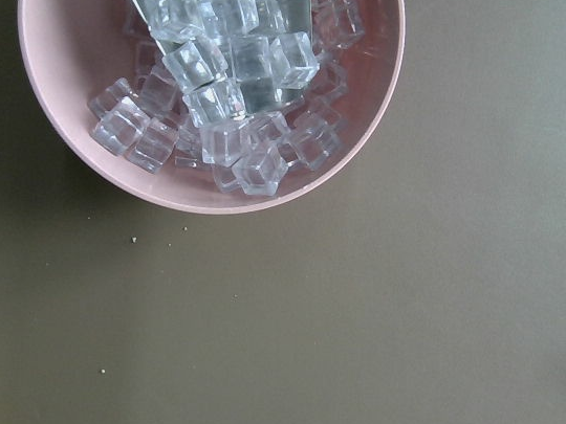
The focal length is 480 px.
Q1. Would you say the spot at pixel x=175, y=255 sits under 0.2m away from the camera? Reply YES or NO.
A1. NO

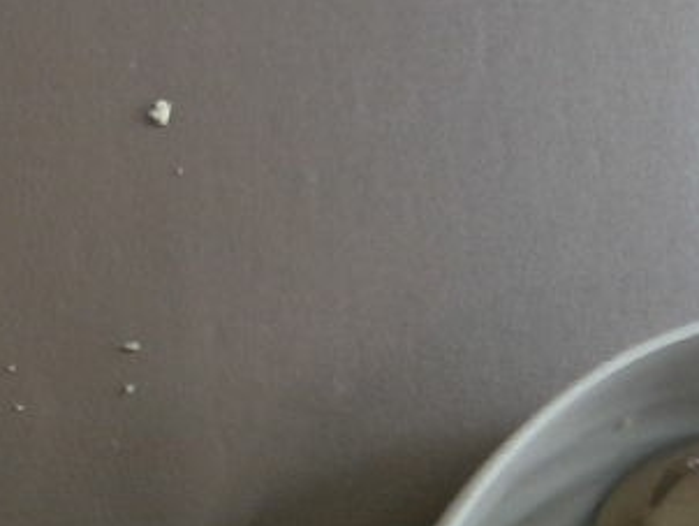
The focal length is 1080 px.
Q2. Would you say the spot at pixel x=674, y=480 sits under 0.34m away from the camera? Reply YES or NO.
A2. YES

